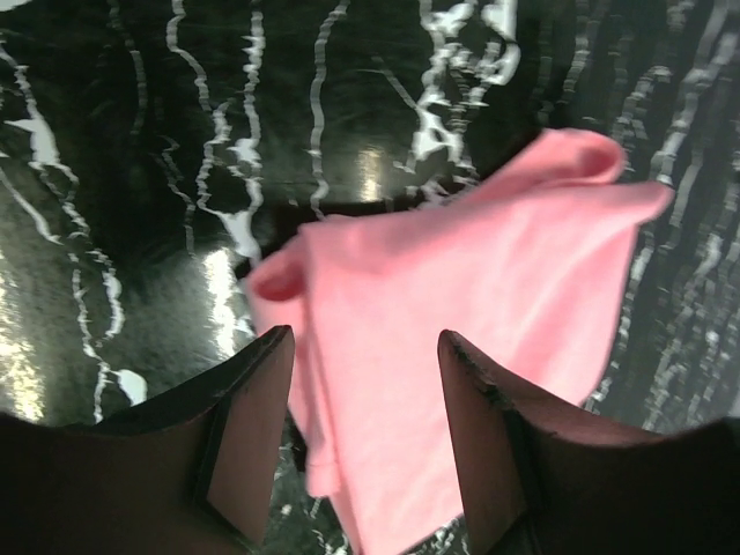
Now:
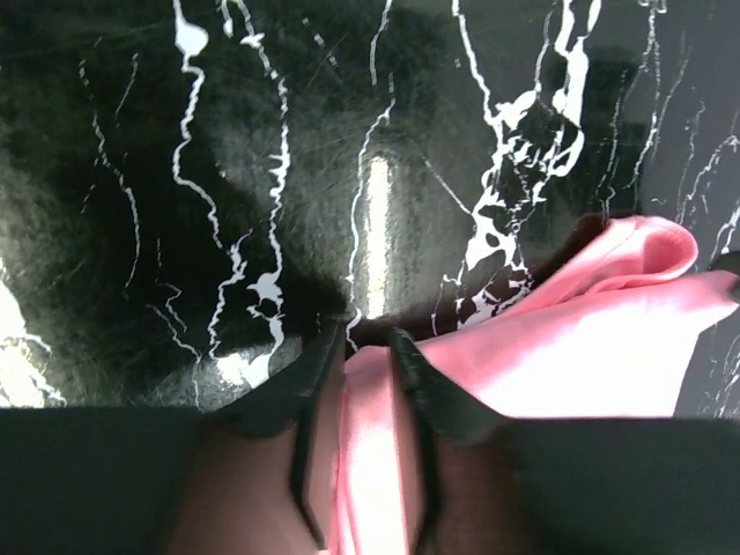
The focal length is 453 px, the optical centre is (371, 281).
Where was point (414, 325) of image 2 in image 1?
[371, 204]
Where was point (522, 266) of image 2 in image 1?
[465, 163]
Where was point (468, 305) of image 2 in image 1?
[418, 193]
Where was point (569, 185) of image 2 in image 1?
[506, 94]
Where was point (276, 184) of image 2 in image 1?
[248, 61]
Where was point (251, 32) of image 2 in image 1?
out of view
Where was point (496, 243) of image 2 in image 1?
[440, 139]
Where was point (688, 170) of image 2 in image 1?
[616, 93]
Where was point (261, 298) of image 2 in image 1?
[239, 160]
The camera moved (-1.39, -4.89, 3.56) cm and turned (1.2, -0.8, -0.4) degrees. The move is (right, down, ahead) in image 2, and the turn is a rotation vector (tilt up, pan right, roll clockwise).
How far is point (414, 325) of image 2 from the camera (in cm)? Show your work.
Same point in image 1: (371, 204)
Lens distortion: small
With the camera's turn undone = (371, 204) rotated by (-1.2, 0.8, 0.4) degrees = (378, 214)
Disparity in y = 214 - 325 = -111 px
Pixels from centre = 214 - 281 = -67 px
Depth = (focal length * move down - pixels from centre * move ahead) / disparity = (453 * (-4.89) - (-67) * 3.56) / (-111) = (-2215.17 - (-238.52)) / (-111) = -1976.65 / (-111) = 17.8 cm
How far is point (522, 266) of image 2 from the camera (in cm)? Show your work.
Same point in image 1: (465, 163)
Lens distortion: small
With the camera's turn undone = (465, 163) rotated by (-1.2, 0.8, 0.4) degrees = (472, 173)
Disparity in y = 173 - 266 = -93 px
Pixels from centre = 173 - 281 = -108 px
Depth = (focal length * move down - pixels from centre * move ahead) / disparity = (453 * (-4.89) - (-108) * 3.56) / (-93) = (-2215.17 - (-384.48)) / (-93) = -1830.69 / (-93) = 19.7 cm
